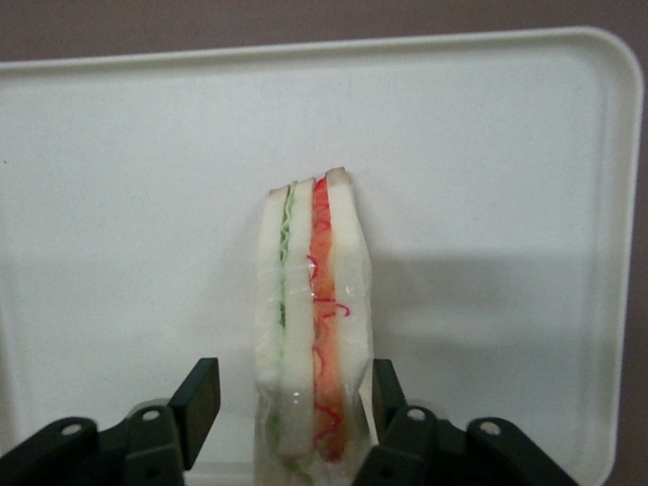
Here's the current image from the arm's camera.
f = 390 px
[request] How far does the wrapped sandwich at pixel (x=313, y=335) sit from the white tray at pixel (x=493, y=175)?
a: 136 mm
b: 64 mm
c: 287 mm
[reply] a
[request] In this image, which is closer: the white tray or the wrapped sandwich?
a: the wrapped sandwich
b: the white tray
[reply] a
